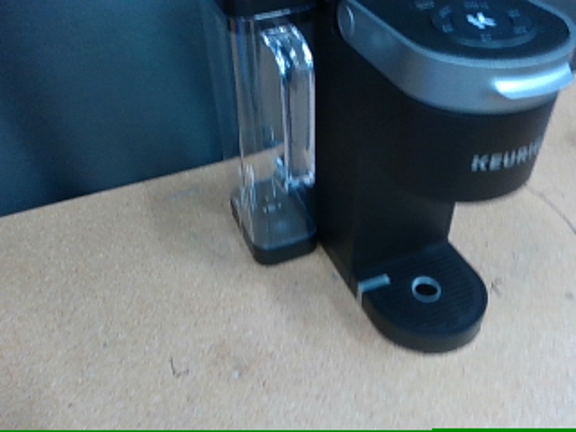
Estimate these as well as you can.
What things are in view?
Coffee maker with clear container, small ring, small grey strip, tan surface
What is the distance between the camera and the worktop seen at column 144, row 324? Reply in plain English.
From where the picture was taken, the worktop seen at column 144, row 324 is about 566 mm away.
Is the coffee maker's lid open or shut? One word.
Shut
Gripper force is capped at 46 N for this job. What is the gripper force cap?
46 N
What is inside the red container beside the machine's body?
The container is clear, not red.
